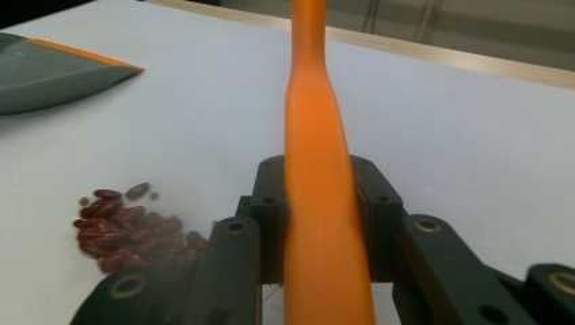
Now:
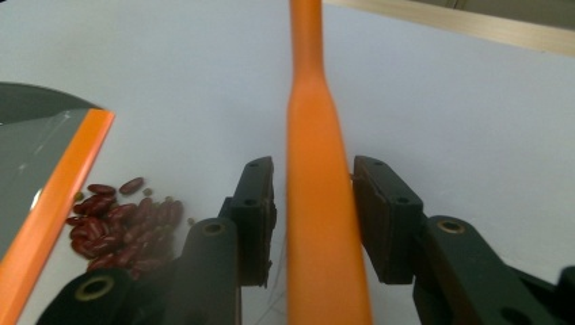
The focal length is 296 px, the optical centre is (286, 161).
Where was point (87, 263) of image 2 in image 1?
[97, 262]
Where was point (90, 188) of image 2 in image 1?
[96, 193]
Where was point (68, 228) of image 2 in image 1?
[75, 230]
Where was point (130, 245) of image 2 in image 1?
[141, 244]
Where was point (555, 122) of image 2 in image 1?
[514, 131]
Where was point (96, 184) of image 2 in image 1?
[102, 190]
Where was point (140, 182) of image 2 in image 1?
[145, 187]
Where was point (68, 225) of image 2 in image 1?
[75, 228]
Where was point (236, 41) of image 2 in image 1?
[230, 65]
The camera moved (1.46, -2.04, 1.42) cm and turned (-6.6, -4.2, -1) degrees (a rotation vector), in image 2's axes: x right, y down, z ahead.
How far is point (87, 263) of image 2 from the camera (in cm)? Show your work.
Same point in image 1: (97, 262)
Lens distortion: small
With the camera's turn undone = (97, 262) rotated by (6.6, 4.2, 1) degrees = (130, 219)
Shift in y = 219 − 263 = -44 px
Pixels from centre = 219 − 161 = 58 px
Depth = (focal length × move down − pixels from centre × move ahead) ÷ shift = (296 × (-2.04) − 58 × 1.42) ÷ (-44) = (-603.84 − 82.36) ÷ (-44) = -686.2 ÷ (-44) = 15.6 cm
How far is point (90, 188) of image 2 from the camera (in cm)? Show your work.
Same point in image 1: (96, 193)
Lens distortion: small
With the camera's turn undone = (96, 193) rotated by (6.6, 4.2, 1) degrees = (126, 155)
Shift in x = 126 − 90 = 36 px
Pixels from centre = 126 − 286 = -160 px
Depth = (focal length × move right − pixels from centre × move ahead) ÷ shift = (296 × 1.46 − (-160) × 1.42) ÷ 36 = (432.16 − (-227.2)) ÷ 36 = 659.36 ÷ 36 = 18.3 cm
